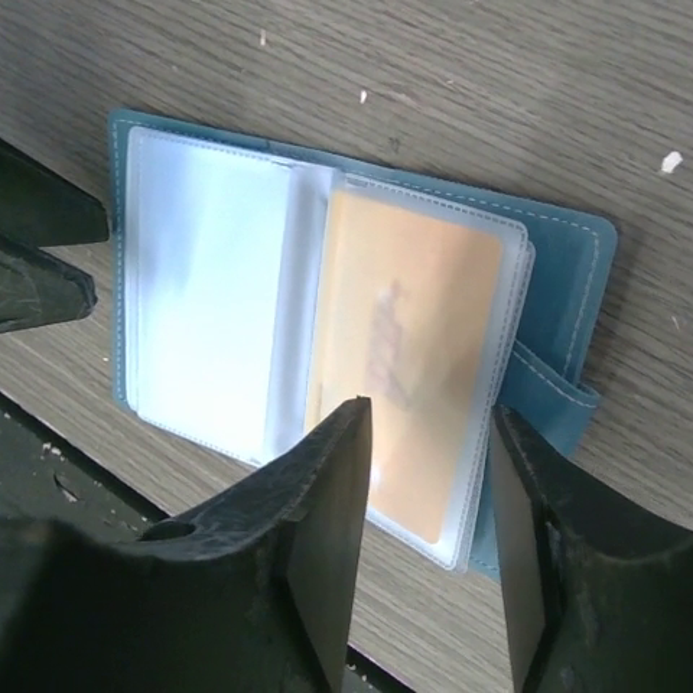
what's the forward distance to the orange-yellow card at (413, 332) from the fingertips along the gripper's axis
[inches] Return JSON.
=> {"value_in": 0.9}
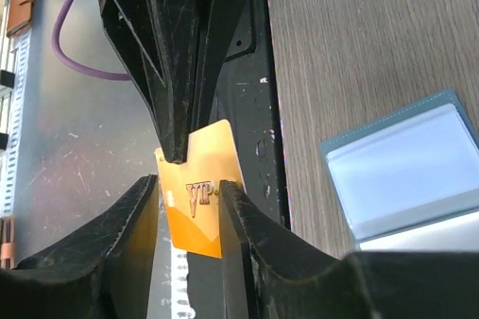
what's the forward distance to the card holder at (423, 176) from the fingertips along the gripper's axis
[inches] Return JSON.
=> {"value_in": 3.0}
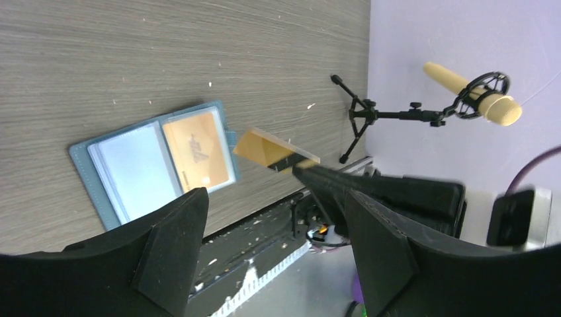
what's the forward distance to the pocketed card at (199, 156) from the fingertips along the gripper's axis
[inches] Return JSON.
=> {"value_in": 4.9}
